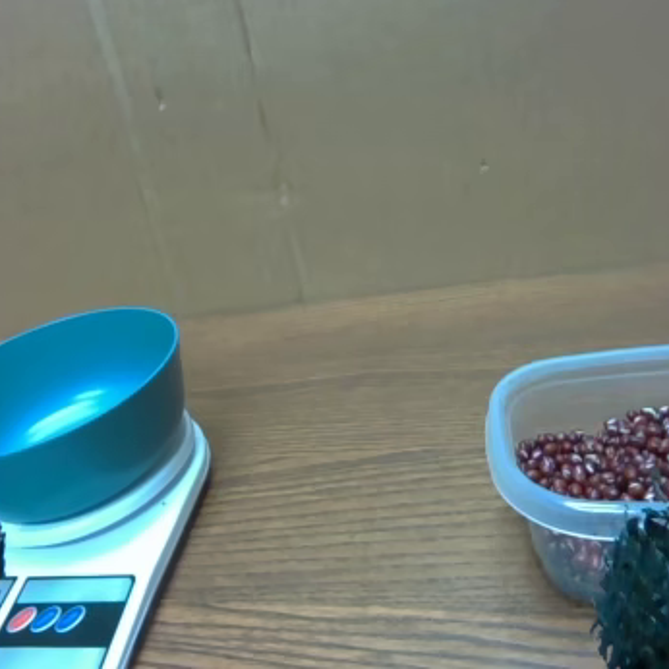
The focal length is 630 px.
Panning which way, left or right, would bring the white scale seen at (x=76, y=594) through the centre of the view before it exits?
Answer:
left
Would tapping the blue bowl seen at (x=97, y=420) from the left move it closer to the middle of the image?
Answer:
yes
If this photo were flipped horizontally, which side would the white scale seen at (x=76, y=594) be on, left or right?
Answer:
right
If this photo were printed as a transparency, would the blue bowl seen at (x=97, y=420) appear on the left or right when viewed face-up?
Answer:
left
